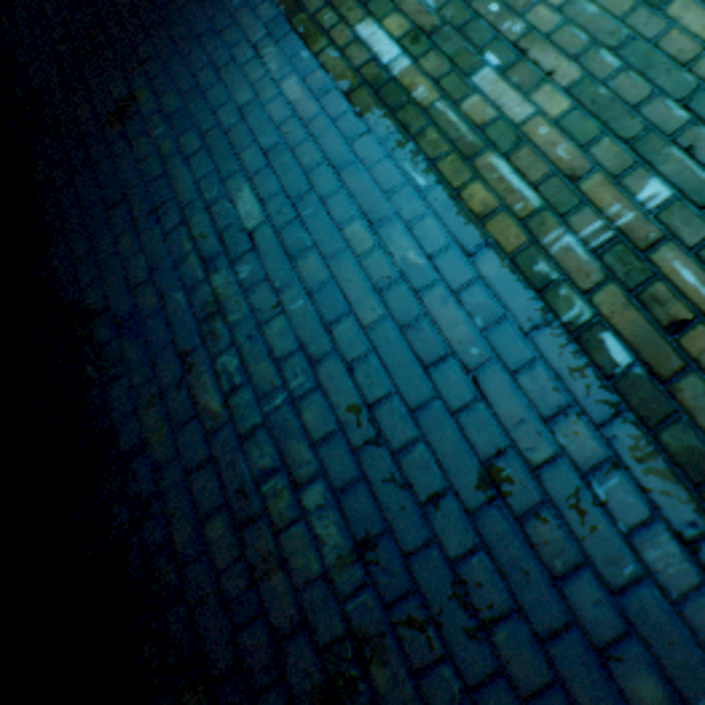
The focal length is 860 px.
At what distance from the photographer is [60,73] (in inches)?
156

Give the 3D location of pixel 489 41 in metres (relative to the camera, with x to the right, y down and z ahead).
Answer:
(0.47, -1.08, 2.83)

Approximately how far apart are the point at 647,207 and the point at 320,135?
3.96 ft

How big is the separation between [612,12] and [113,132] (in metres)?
2.09

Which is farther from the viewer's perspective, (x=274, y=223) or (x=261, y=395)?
(x=274, y=223)

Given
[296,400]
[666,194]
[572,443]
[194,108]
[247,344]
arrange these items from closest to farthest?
[572,443] → [666,194] → [296,400] → [247,344] → [194,108]

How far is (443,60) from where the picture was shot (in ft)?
9.50

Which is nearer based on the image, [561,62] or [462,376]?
[462,376]

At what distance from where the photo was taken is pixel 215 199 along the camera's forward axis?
121 inches

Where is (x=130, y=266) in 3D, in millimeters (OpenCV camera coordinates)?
(-816, -328, 3095)

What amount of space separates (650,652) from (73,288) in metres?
2.22

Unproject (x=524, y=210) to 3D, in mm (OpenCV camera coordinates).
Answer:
(495, -428, 2487)

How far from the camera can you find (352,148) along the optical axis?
114 inches

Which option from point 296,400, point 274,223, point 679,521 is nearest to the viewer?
point 679,521

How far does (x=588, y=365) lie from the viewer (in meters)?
2.22

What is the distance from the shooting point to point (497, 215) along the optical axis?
2.52 metres

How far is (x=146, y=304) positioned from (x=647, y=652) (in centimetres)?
184

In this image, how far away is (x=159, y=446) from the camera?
8.76ft

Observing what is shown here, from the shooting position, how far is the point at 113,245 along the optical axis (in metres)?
3.19

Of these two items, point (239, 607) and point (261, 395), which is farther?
point (261, 395)

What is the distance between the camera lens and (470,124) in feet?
8.91

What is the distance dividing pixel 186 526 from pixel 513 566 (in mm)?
916

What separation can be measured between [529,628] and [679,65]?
1.57 m
